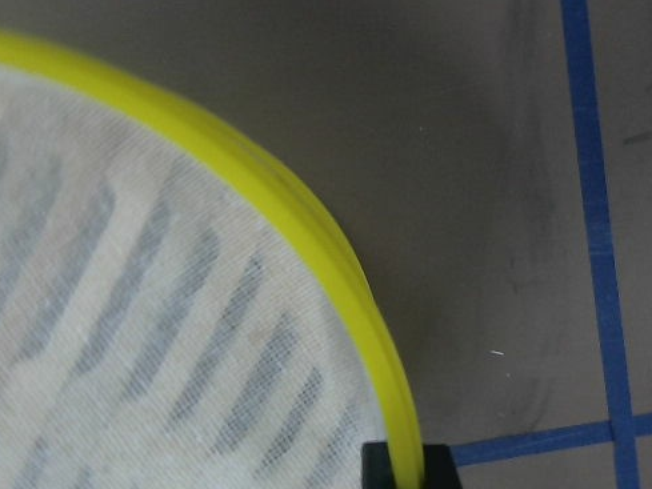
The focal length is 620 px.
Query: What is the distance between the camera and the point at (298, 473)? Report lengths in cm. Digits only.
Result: 19.6
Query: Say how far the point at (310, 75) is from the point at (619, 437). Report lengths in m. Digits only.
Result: 0.196
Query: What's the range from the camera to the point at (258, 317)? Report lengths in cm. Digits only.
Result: 19.5
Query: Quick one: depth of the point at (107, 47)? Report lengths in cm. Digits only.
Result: 23.9
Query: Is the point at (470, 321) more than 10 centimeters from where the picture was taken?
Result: Yes
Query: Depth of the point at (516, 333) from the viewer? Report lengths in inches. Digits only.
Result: 9.7
